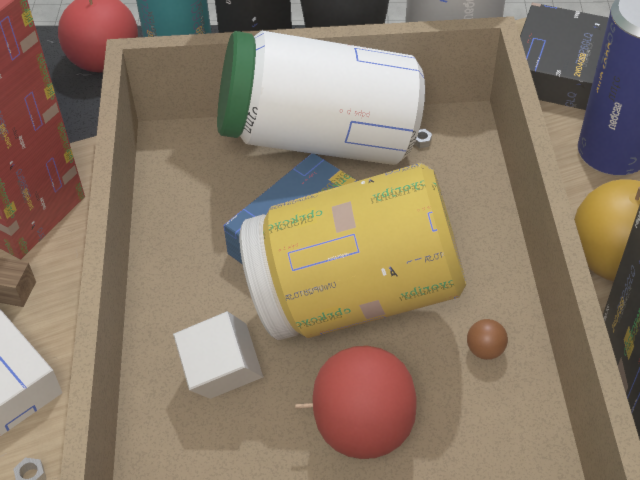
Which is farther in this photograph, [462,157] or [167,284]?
[462,157]

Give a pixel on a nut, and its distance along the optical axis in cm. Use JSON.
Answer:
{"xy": [27, 466], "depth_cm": 60.4}

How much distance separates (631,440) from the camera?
53.0 centimetres

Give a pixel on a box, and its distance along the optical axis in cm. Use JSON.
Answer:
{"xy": [562, 52], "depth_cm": 79.6}

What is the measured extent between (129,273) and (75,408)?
16.4 cm

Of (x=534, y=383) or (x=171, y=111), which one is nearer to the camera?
(x=534, y=383)

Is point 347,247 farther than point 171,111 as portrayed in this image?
No

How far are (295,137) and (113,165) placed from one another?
0.122m

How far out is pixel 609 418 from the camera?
539mm

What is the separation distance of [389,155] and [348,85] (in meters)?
0.060

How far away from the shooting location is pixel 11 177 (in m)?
0.665

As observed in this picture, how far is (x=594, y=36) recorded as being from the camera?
31.78 inches

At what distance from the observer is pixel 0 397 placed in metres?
0.608

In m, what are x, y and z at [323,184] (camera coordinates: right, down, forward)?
(0.002, -0.038, 0.703)

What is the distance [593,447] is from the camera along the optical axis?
0.572m

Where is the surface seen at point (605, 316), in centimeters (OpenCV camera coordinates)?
(17.9, 4.8, 63.8)

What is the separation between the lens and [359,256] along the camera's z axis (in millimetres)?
576

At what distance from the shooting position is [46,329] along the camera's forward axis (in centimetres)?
67.3

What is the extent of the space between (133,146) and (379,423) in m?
0.314
